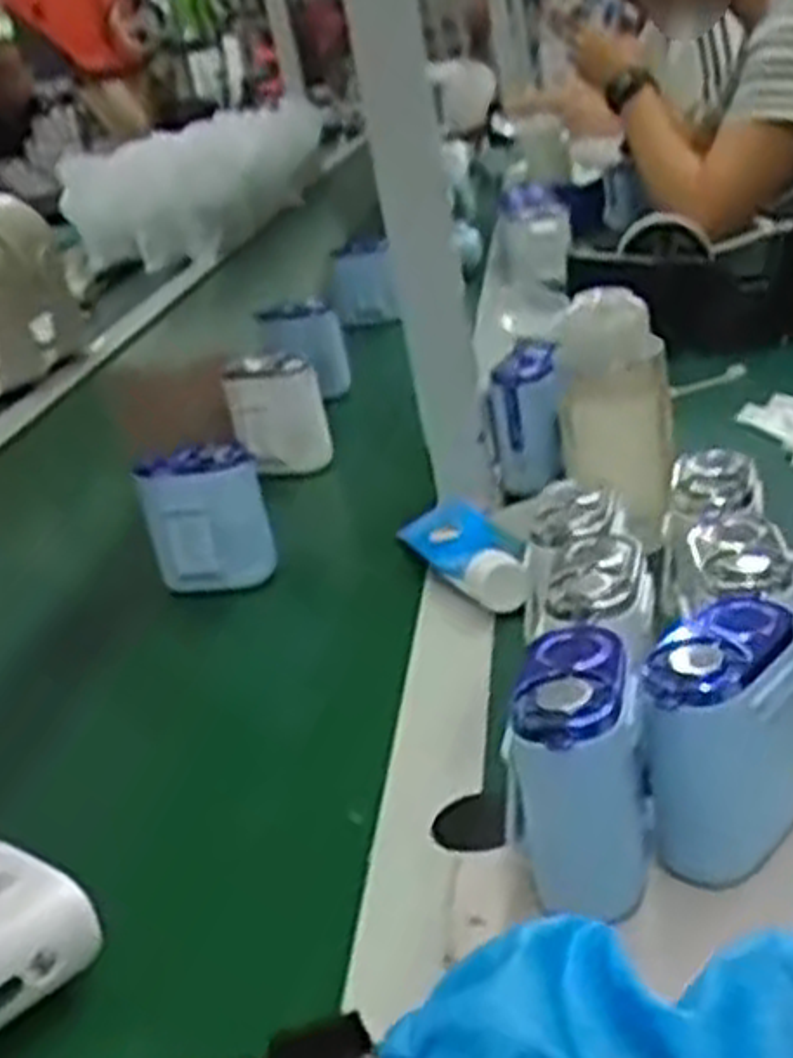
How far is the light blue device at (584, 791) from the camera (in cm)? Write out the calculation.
Endpoints: (568, 625), (585, 916)
True span ≈ 9.9 cm
Span in the image = √((585 − 568)² + (916 − 625)²) = 291 px
Focal length ≈ 1260 px
Depth = focal length × true span / span in the image = 1260 × 9.9 / 291 = 42.9 cm
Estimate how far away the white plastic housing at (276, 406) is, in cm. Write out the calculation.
Endpoints: (263, 354), (293, 476)
True span ≈ 9.1 cm
Span in the image = √((293 − 263)² + (476 − 354)²) = 126 px
Depth = focal length × true span / span in the image = 1260 × 9.1 / 126 = 91.0 cm
